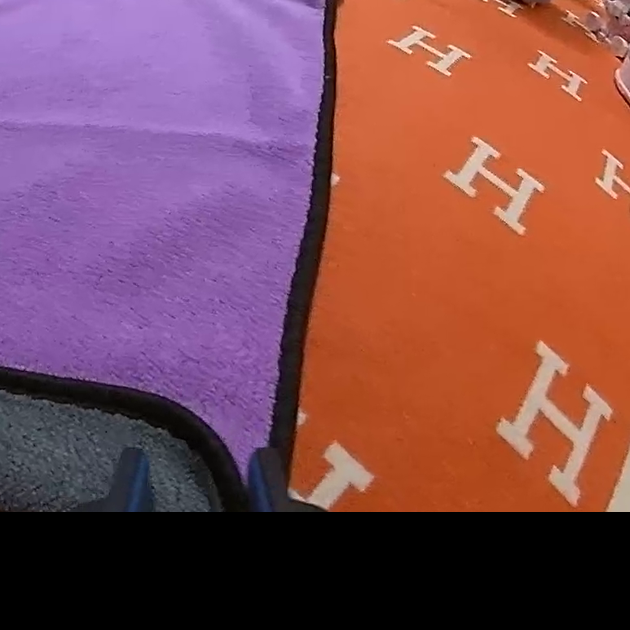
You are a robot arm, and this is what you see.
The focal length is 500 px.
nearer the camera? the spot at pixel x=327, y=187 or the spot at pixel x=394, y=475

I'd say the spot at pixel x=394, y=475.

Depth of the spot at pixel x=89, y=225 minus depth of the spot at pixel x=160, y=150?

Just about -28 mm.

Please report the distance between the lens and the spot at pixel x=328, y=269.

The spot at pixel x=328, y=269 sits about 182 mm away.

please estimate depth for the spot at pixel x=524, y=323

It's 186 mm away.

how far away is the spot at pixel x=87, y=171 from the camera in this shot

Looks like 187 mm.

